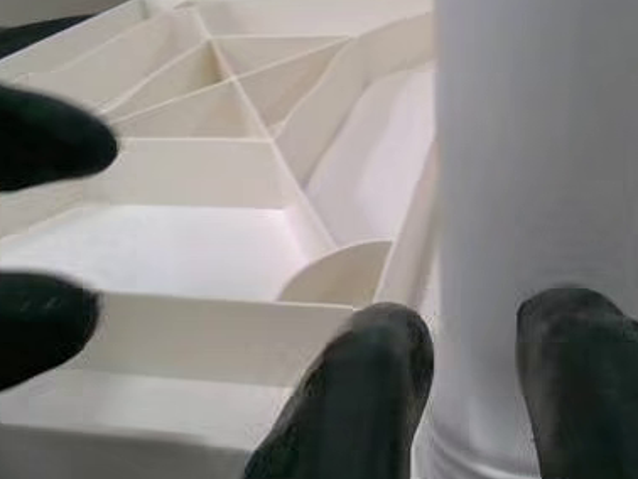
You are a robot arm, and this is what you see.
The camera is separated from the surface at <14, 108> by 6 inches.
The camera is separated from the surface at <39, 474> by 7 inches.
The camera is separated from the surface at <225, 64> by 17 inches.
The camera is separated from the surface at <157, 208> by 12 inches.
The camera is separated from the surface at <362, 134> by 14 inches.
The camera is separated from the surface at <186, 58> by 17 inches.
